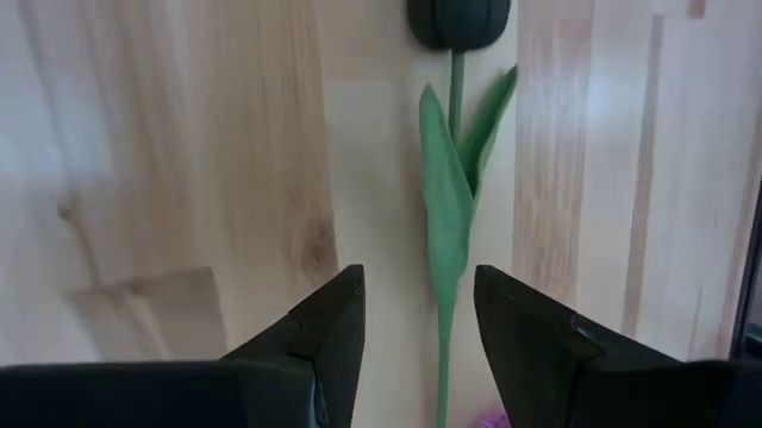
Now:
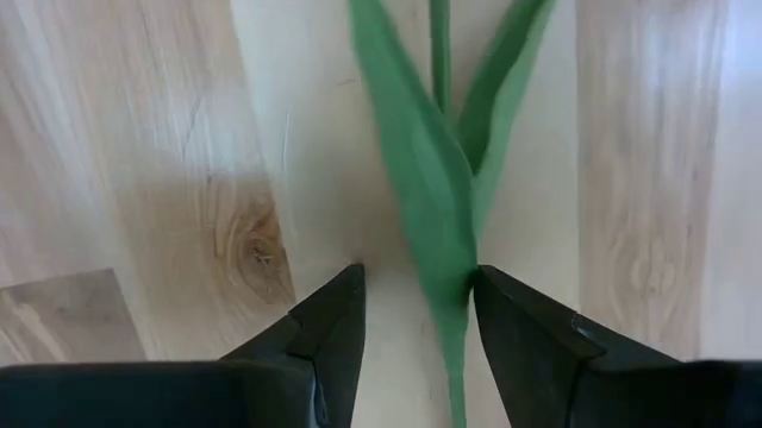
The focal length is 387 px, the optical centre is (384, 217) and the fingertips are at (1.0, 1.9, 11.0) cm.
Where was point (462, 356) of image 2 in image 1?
[451, 320]
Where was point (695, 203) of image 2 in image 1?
[573, 220]
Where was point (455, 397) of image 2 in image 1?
[440, 354]
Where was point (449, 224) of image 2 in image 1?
[455, 235]
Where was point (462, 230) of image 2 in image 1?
[462, 239]
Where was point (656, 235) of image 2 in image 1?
[554, 245]
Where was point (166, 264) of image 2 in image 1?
[251, 263]
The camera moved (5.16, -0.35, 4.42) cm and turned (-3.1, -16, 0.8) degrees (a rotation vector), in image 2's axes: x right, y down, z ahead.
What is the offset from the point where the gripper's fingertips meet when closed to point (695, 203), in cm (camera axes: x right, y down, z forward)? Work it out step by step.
Match in image 1: (573, 220)
Lens distortion: small
Corrected for the turn = (573, 220) rotated by (3.1, 16, -0.8) degrees = (733, 193)
Shift in x = 733 - 695 = 38 px
Pixels from centre = 733 - 384 = 349 px
Depth = (focal length * move right - pixels from centre * move ahead) / shift = (387 * 5.16 - 349 * 4.42) / 38 = (1996.92 - 1542.58) / 38 = 454.34 / 38 = 12.0 cm
Right of the camera ≈ 9.8 cm
Down from the camera ≈ -0.4 cm
Offset = (right, down, depth) - fingertips = (9.8, -0.4, 12.0) - (1.0, 1.9, 11.0) = (8.8, -2.3, 1.0) cm
Between the fingers? no
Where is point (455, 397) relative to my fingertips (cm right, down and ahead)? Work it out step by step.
Match in image 1: (440, 354)
Lens distortion: small
Corrected for the turn = (440, 354) rotated by (3.1, 16, -0.8) degrees = (558, 340)
Shift in x = 558 - 455 = 103 px
Pixels from centre = 558 - 384 = 174 px
Depth = (focal length * move right - pixels from centre * move ahead) / shift = (387 * 5.16 - 174 * 4.42) / 103 = (1996.92 - 769.08) / 103 = 1227.84 / 103 = 11.9 cm
Right of the camera = (x - centre x) * depth / focal length = (455 - 384) * 11.9 / 387 = 2.2 cm
Down from the camera = (y - centre y) * depth / focal length = (397 - 217) * 11.9 / 387 = 5.5 cm
Offset = (right, down, depth) - fingertips = (2.2, 5.5, 11.9) - (1.0, 1.9, 11.0) = (1.2, 3.6, 0.9) cm
Between the fingers? no
